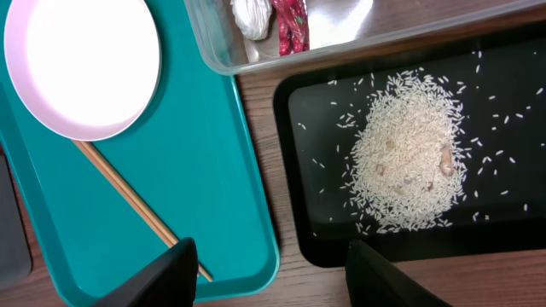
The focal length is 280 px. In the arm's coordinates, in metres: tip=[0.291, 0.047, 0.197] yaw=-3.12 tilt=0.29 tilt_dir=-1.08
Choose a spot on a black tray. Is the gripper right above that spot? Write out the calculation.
Black tray: pixel (510, 78)
Spot straight below the gripper: (297, 153)
Offset right in the image ≈ 0.192 m
Offset up in the image ≈ 0.076 m
Image right, in the arm's axes = (cos(yaw), sin(yaw)) = (cos(-3.12), sin(-3.12)) = (-1.000, -0.022)
Image up, in the arm's axes = (-sin(yaw), cos(yaw)) = (0.022, -1.000)
Move = offset right × image right + offset up × image up = 0.192 × (-1.000, -0.022) + 0.076 × (0.022, -1.000) = (-0.190, -0.080) m
New position = tip + move = (0.291, 0.047) + (-0.190, -0.080) = (0.101, -0.033) m
Length of the move = √((-0.190)² + (-0.080)²) = 0.206 m
Lined up (within 0.02 m)? 0.206 ≥ 0.02, so no
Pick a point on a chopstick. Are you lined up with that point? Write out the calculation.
Chopstick: pixel (159, 228)
Spot straight below the gripper: (297, 153)
Offset right in the image ≈ -0.161 m
Offset up in the image ≈ -0.096 m
Image right, in the arm's axes = (cos(yaw), sin(yaw)) = (cos(-3.12), sin(-3.12)) = (-1.000, -0.022)
Image up, in the arm's axes = (-sin(yaw), cos(yaw)) = (0.022, -1.000)
Move = offset right × image right + offset up × image up = -0.161 × (-1.000, -0.022) + (-0.096) × (0.022, -1.000) = (0.159, 0.100) m
New position = tip + move = (0.291, 0.047) + (0.159, 0.100) = (0.450, 0.147) m
Length of the move = √(0.159² + 0.100²) = 0.188 m
Lined up (within 0.02 m)? 0.188 ≥ 0.02, so no
